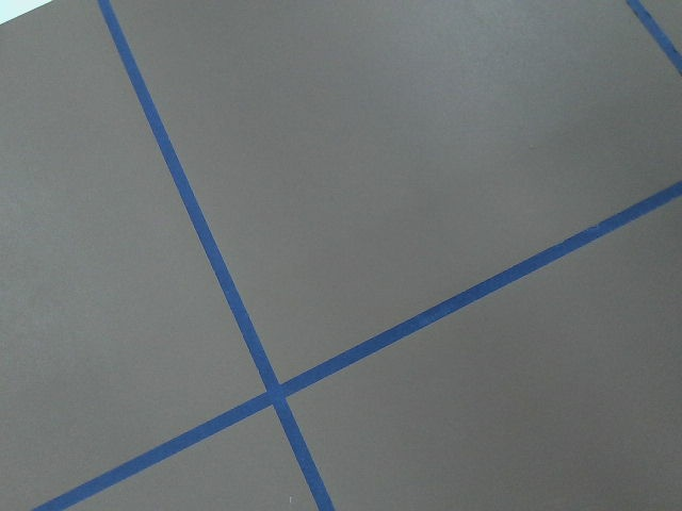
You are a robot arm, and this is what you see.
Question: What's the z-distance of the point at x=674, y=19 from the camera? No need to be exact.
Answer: 41 centimeters

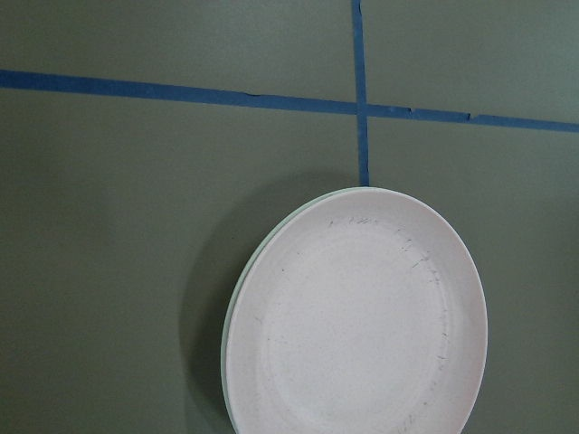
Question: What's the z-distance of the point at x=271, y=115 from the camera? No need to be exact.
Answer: 31 centimeters

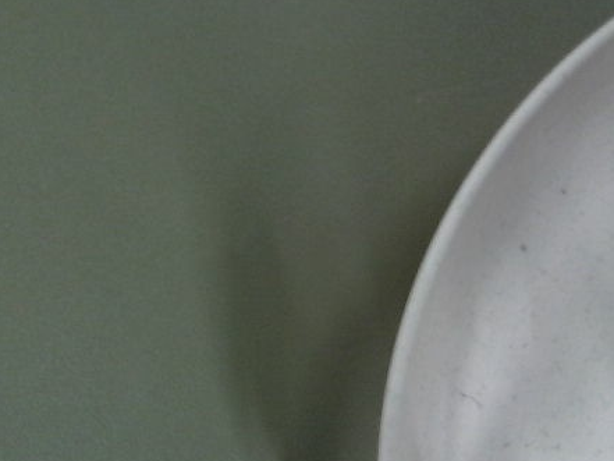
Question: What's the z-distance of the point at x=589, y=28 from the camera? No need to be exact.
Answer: 16 centimeters

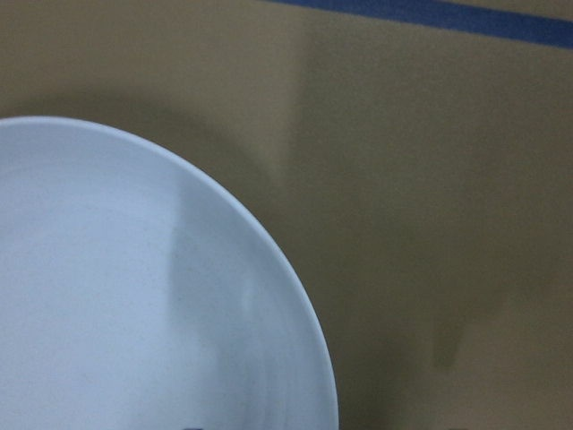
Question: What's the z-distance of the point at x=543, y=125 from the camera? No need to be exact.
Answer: 16 centimeters

